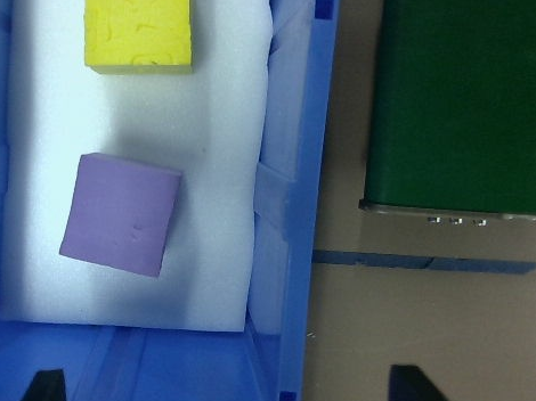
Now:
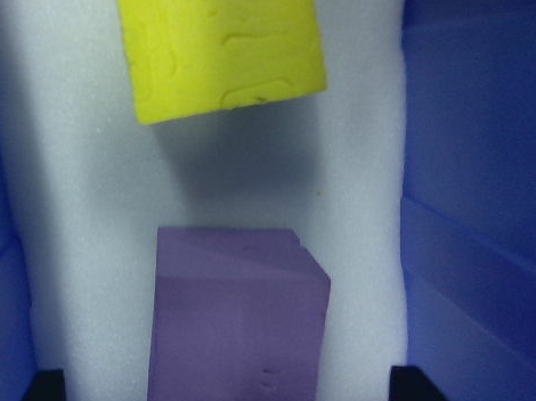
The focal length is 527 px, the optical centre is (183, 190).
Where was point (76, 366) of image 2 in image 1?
[27, 238]
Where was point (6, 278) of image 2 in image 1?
out of view
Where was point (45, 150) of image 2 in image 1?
[35, 90]
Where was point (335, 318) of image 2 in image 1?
[204, 237]
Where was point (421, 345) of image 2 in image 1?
[255, 262]
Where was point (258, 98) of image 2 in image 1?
[152, 62]
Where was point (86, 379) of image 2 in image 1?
[31, 249]
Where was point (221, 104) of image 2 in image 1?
[132, 62]
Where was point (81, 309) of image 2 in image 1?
[37, 199]
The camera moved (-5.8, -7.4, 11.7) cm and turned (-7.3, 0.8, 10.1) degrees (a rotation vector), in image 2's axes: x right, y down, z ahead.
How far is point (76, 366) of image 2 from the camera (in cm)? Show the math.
Same point in image 1: (27, 238)
Lens distortion: small
Without the rotation = (27, 238) rotated by (7.3, -0.8, -10.1) degrees = (25, 198)
Parallax in y = 198 - 366 = -168 px
Pixels from centre = 198 - 190 = 8 px
Depth = (focal length * move down - pixels from centre * move ahead) / parallax = (527 * (-7.4) - 8 * 11.7) / (-168) = (-3899.8 - 93.6) / (-168) = -3993.4 / (-168) = 23.8 cm
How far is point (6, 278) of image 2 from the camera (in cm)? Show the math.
Same point in image 1: out of view, so can't triangulate
Depth ~ 20.9 cm
